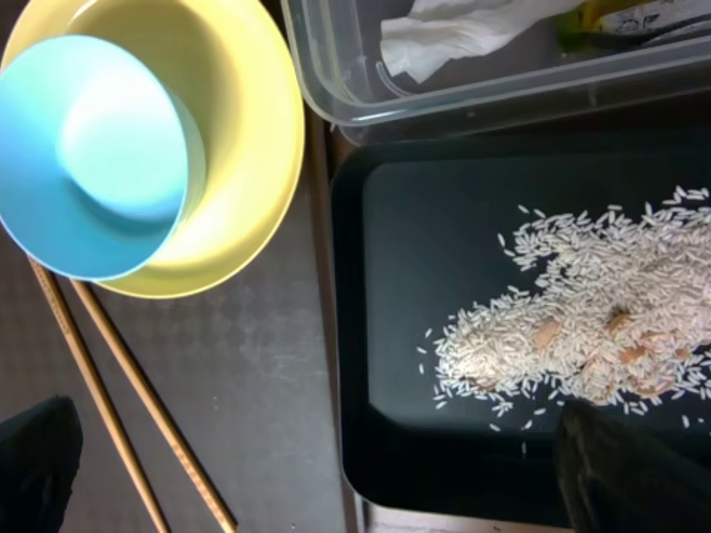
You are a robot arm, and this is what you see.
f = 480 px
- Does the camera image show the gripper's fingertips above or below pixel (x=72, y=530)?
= above
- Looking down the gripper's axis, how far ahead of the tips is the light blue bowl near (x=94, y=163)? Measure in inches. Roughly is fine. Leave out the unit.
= 8
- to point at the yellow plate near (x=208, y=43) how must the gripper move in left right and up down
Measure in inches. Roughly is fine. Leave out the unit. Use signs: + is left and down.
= (+2, -3)
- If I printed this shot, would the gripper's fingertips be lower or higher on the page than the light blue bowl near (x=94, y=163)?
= lower
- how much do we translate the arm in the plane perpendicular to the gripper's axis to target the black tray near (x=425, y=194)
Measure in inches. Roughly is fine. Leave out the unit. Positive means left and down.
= (-2, +0)
